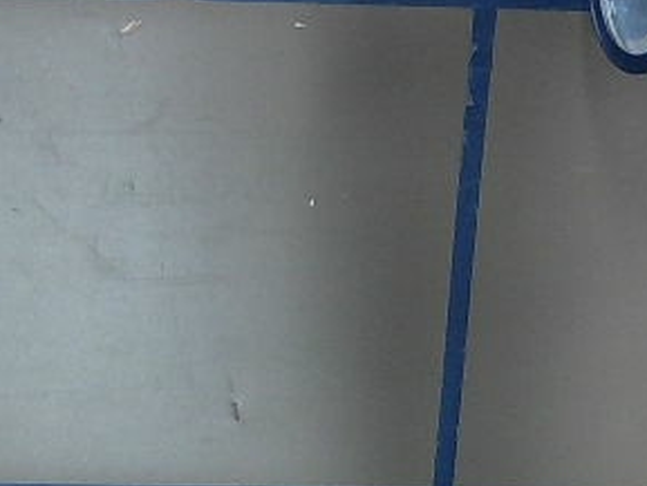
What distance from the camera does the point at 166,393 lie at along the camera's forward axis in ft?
1.612

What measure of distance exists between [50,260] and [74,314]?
0.028 meters

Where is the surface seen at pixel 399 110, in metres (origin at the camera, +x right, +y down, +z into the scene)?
(0.033, -0.058, 0.465)

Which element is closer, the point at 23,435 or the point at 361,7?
the point at 361,7

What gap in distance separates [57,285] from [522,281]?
0.215 m

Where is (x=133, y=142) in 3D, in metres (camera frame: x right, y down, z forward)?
(-0.084, -0.044, 0.460)

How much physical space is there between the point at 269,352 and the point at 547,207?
0.144 meters

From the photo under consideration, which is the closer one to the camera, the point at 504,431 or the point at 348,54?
the point at 348,54

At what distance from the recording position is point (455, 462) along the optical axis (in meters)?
0.512

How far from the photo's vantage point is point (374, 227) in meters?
0.478

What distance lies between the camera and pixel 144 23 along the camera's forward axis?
447mm

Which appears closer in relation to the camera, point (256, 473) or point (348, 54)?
point (348, 54)

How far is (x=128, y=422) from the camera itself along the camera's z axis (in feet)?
1.620

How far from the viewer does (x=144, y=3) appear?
0.445 meters

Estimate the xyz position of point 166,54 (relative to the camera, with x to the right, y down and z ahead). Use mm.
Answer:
(-68, -81, 451)

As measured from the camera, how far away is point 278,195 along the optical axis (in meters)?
0.471

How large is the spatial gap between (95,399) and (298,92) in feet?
0.567

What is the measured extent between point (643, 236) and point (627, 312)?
0.121 feet

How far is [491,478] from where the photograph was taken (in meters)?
0.515

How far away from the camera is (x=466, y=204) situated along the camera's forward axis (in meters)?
0.479

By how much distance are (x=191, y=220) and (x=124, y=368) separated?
0.079 metres
